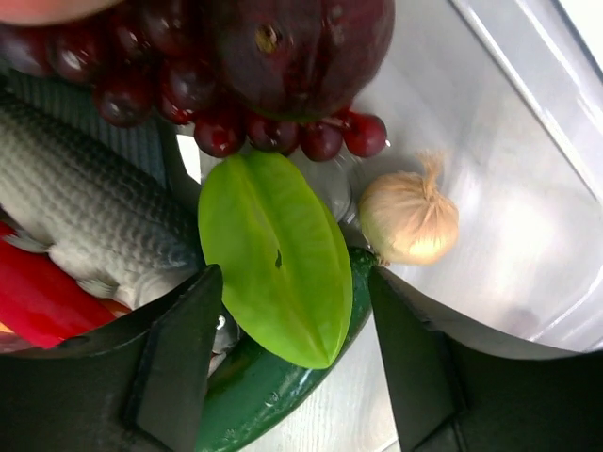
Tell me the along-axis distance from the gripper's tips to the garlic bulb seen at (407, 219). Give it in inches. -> around 0.9 inches
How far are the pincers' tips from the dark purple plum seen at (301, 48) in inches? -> around 3.4 inches
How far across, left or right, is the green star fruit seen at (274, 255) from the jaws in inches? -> left: 0.4 inches
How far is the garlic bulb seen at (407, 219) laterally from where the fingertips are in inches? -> right: 1.8 inches
